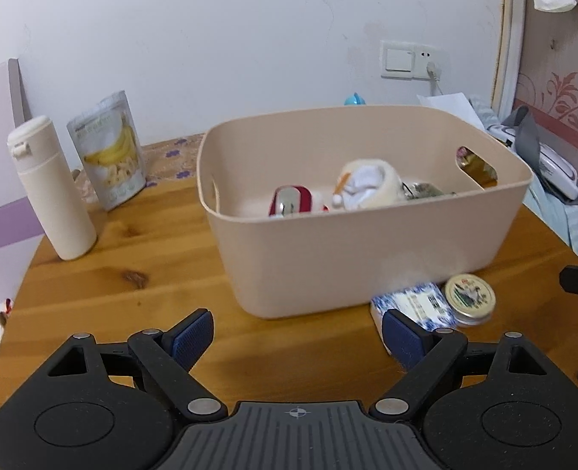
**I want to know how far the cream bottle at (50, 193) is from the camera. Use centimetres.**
28.5 centimetres

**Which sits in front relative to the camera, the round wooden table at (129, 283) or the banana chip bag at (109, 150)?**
The round wooden table

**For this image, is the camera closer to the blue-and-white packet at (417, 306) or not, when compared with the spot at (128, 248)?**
Yep

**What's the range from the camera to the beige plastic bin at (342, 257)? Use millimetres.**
213 millimetres

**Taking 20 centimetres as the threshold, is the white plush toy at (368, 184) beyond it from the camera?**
Yep

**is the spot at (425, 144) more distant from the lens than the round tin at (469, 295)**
Yep

